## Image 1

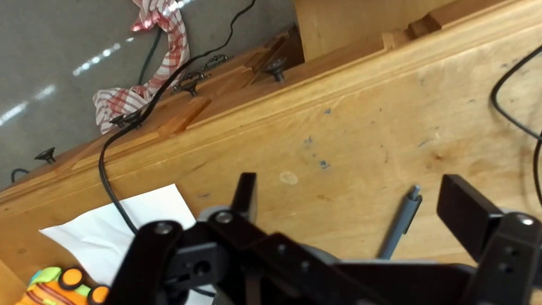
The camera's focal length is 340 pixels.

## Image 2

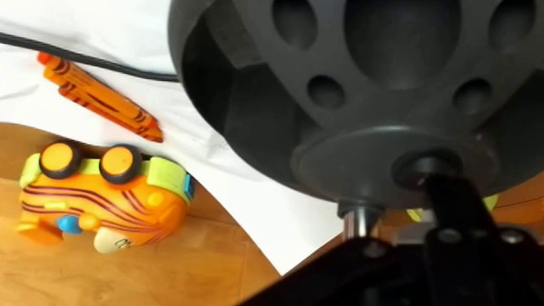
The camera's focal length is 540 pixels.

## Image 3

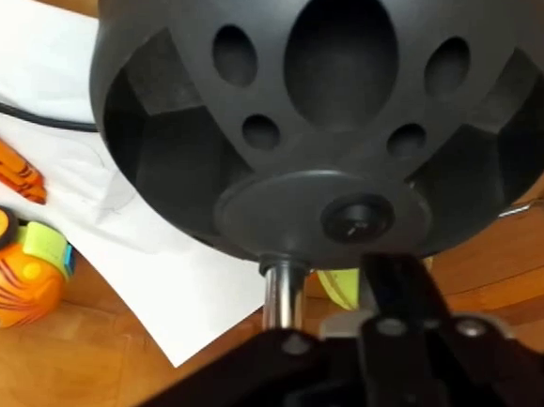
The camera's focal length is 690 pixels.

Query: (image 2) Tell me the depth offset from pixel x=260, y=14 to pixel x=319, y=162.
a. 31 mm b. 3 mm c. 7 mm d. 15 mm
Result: a
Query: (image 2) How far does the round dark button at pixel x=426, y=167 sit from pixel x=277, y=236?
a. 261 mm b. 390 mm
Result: a
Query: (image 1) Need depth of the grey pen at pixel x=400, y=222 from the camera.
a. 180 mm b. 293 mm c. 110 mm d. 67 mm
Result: b
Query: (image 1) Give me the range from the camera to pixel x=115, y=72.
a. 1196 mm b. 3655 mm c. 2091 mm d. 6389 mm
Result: a
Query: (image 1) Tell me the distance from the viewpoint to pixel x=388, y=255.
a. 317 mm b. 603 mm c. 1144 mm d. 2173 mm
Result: a
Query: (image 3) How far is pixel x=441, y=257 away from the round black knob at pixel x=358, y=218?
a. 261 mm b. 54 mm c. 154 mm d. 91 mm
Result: a
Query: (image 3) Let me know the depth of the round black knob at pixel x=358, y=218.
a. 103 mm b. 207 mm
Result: b
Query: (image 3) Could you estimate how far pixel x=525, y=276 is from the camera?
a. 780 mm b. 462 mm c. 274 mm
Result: b
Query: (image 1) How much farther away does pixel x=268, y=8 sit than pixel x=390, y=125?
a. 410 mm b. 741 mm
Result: b
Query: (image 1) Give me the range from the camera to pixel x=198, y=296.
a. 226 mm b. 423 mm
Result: b
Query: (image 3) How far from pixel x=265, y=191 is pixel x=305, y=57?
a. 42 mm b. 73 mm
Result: a
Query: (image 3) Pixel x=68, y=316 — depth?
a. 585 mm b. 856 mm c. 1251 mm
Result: a
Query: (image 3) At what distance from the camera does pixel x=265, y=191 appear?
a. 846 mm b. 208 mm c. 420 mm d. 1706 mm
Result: b
